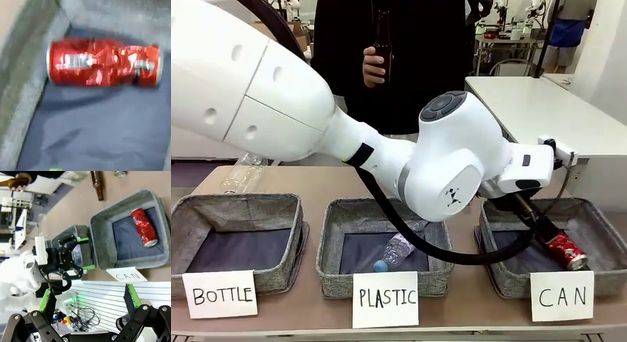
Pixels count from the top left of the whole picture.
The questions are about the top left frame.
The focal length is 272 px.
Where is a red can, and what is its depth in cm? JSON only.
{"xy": [105, 63], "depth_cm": 30.1}
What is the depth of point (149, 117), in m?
0.322
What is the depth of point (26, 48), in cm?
29.2
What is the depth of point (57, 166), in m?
0.300
